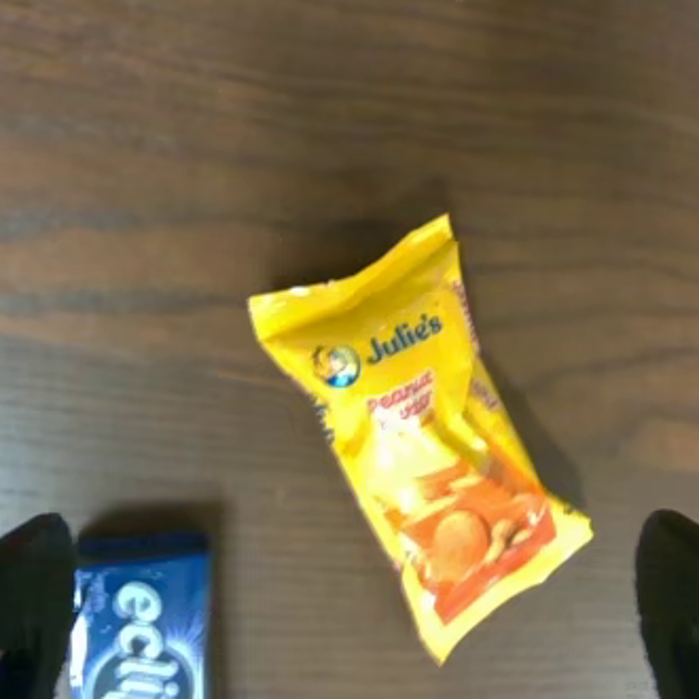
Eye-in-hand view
**Question:** What is the current distance between the fingertips and the blue Cadbury Dairy Milk bar at (x=138, y=632)?
**Answer:** ~0.113 m

**Question:** Determine whether the gripper is lined up with the yellow packet at (x=369, y=335) to a tolerance of 0.029 m. (yes/no)
**Answer:** yes

**Question:** Does the TCP fall short of the yellow packet at (x=369, y=335) after 0.2 m along its heading? (yes/no)
**Answer:** no

